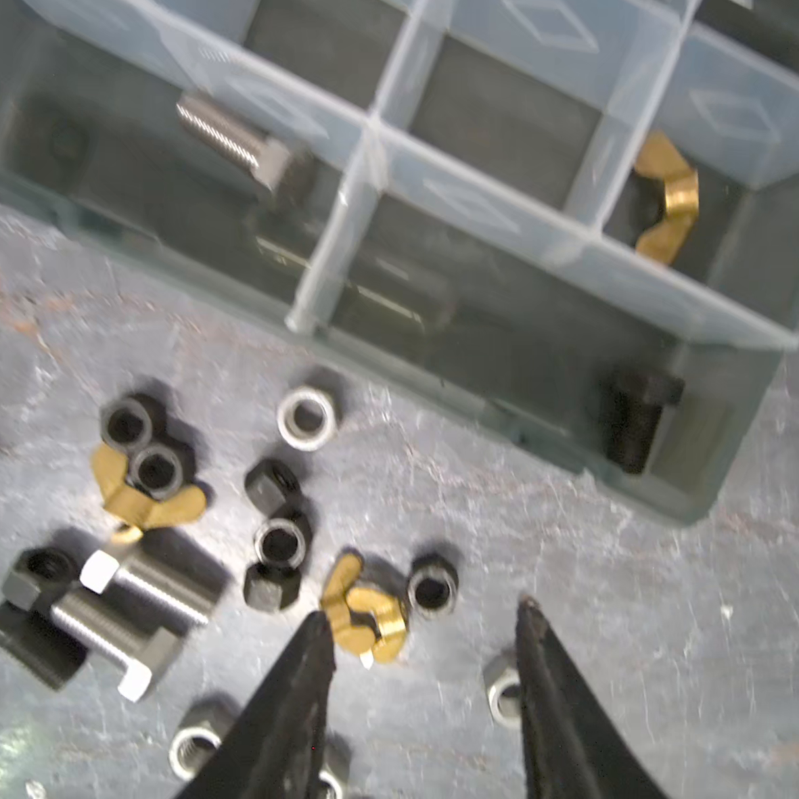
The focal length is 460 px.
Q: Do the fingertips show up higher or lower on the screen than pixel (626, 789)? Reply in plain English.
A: The fingertips are higher in the image.
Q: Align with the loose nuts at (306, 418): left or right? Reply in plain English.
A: The side of the gripper that the loose nuts at (306, 418) is on is the left.
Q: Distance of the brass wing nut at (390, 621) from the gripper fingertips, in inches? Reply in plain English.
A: From the fingertips, the distance to the brass wing nut at (390, 621) comes to 4.2 in.
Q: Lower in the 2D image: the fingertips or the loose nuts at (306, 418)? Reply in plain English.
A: The fingertips are lower in the 2D image.
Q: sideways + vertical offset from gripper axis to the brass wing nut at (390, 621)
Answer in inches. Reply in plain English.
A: The in-plane displacement from the gripper axis to the brass wing nut at (390, 621) amounts to 0.5 in left and 3.2 in down.
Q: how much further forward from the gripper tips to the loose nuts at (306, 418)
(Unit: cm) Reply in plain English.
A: The forward distance from the fingertips along the gripper's pointing direction to the loose nuts at (306, 418) is 10.8 cm.
